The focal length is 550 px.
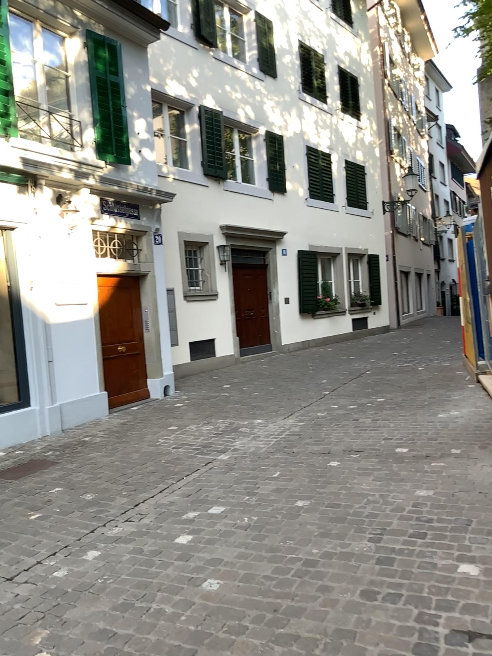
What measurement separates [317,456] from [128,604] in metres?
2.33

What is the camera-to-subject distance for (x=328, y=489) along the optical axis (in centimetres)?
376

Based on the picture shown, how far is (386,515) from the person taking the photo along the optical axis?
322cm

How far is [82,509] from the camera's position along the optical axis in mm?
3852

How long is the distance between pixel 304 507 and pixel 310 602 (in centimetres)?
109

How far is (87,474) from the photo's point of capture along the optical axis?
4.70 meters

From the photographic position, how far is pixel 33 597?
8.84 ft

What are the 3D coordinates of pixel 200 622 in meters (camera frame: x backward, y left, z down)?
(-2.32, 0.19, 1.28)

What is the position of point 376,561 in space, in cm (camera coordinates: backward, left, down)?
(-269, -65, 118)

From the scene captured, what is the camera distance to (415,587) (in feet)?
7.94

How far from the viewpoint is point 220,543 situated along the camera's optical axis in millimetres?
3090

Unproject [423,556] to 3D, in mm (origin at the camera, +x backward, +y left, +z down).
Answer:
(-2684, -875, 1156)

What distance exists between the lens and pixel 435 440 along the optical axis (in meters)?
4.61

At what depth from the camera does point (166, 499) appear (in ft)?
12.8
